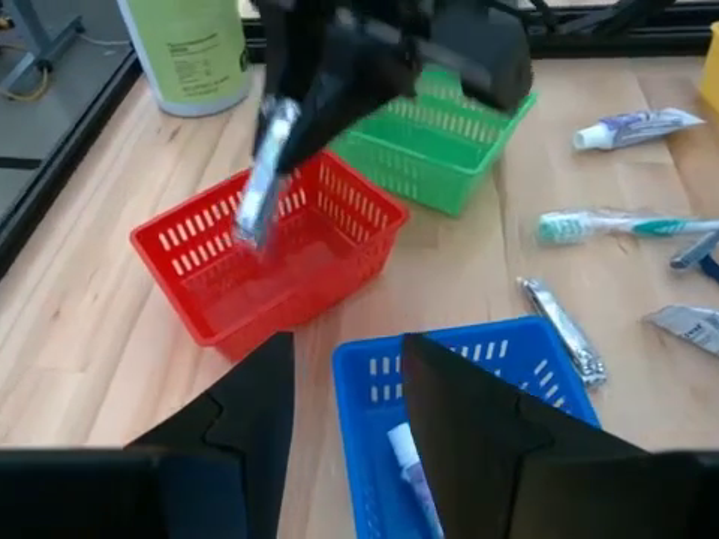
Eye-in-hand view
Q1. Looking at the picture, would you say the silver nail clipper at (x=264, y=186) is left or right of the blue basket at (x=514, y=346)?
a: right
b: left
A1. b: left

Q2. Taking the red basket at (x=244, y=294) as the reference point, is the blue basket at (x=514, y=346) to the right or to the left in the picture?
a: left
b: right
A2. b: right

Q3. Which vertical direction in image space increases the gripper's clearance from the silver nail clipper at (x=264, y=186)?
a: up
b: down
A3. b: down

